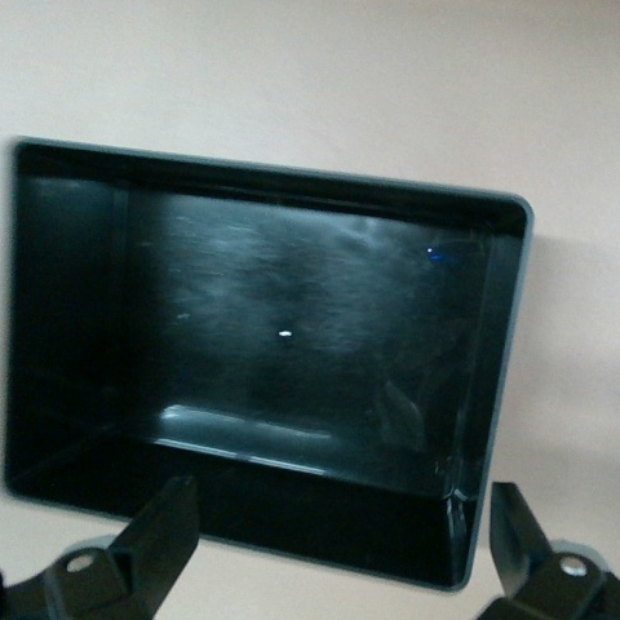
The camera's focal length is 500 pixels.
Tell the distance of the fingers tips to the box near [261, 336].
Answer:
~23.3 centimeters.
